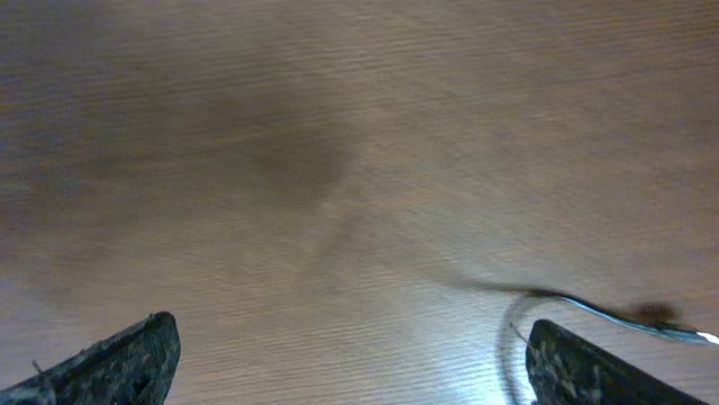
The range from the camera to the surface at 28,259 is 7 in.
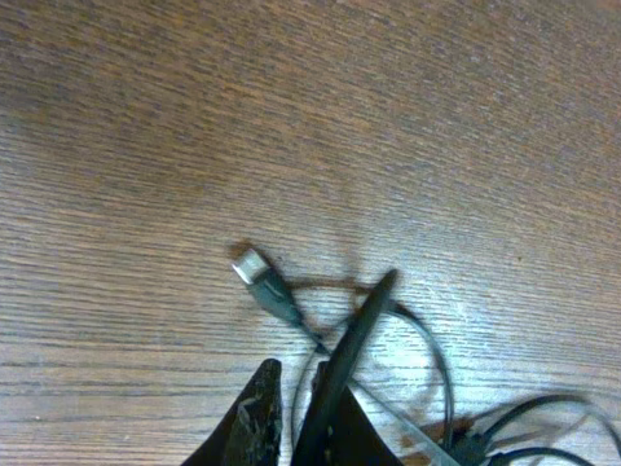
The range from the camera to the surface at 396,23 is 5 in.
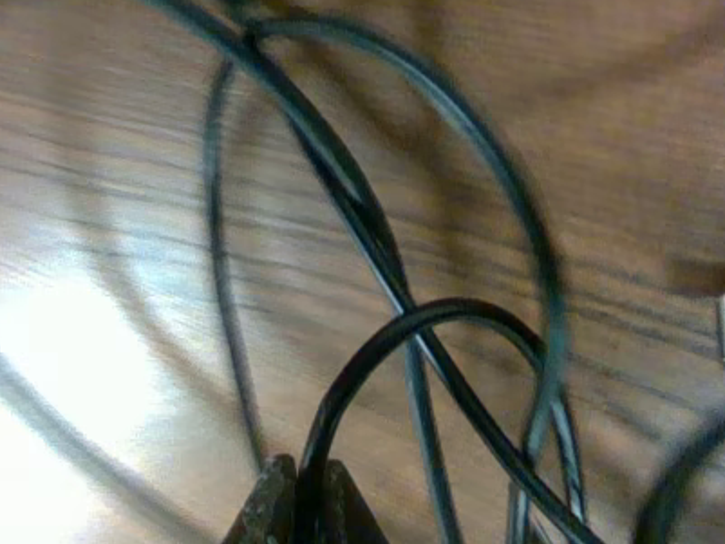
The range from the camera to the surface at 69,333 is 6 in.
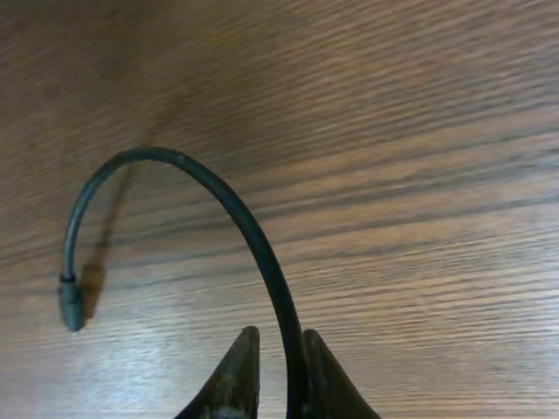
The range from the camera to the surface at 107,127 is 6 in.
